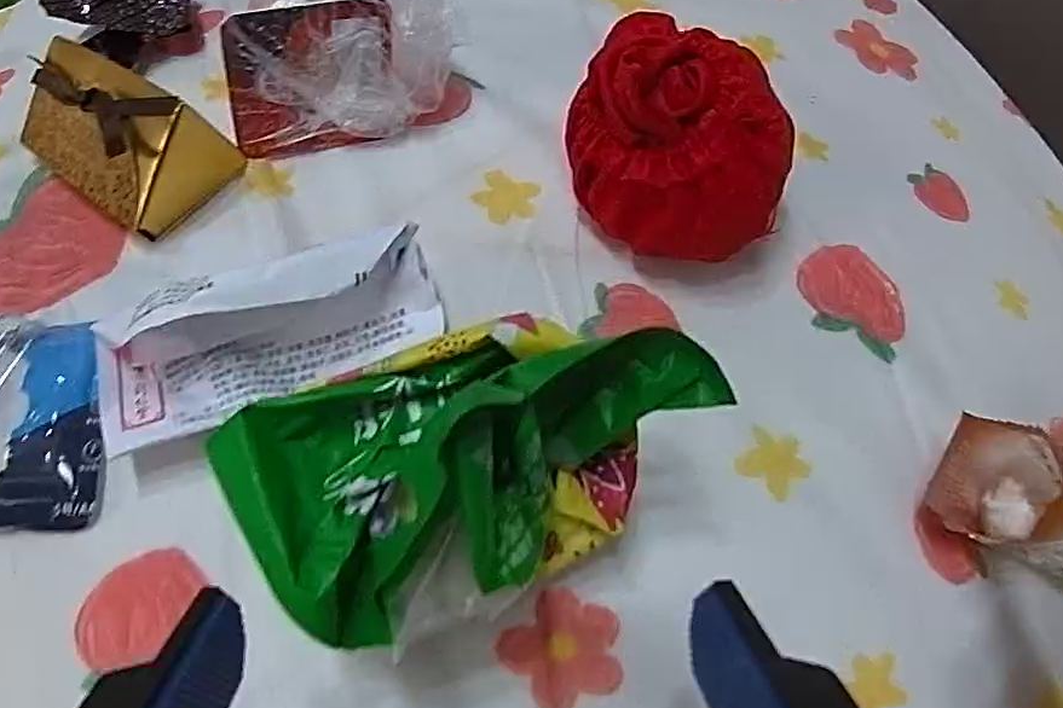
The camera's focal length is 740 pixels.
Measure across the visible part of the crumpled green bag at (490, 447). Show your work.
Actual size ≈ 10.9 cm
Edges: (252, 557), (704, 350)
Size in pixels = √((704 − 252)² + (557 − 350)²) = 497 px
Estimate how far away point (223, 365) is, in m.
0.212
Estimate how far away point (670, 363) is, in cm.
16.2
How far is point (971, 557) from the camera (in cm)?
20.6
